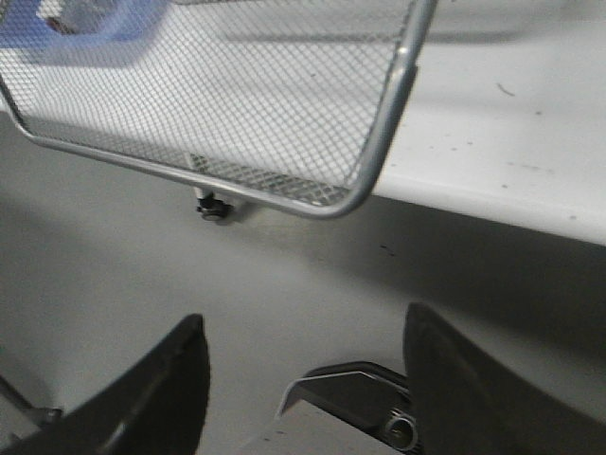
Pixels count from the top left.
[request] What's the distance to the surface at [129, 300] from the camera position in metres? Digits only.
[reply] 1.393
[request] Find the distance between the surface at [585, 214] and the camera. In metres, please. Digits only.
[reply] 0.198
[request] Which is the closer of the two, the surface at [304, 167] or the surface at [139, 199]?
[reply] surface at [304, 167]
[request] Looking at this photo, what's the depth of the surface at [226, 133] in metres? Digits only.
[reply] 0.322
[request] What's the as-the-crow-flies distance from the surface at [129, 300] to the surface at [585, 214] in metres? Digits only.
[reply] 1.373
